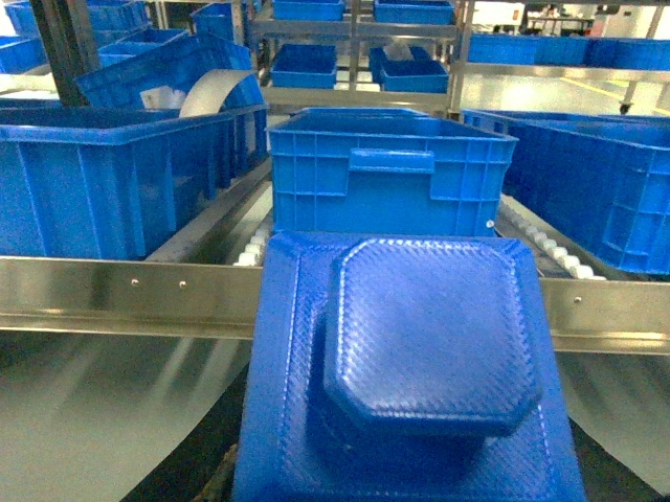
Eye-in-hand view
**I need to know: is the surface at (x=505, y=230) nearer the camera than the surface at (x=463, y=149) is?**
no

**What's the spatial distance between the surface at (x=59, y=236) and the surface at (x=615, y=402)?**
97.5cm

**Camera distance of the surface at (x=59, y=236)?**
48.4cm

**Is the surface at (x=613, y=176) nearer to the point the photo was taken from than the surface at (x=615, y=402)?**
yes

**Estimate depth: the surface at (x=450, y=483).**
6.0cm

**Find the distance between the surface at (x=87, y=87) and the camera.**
90.9cm

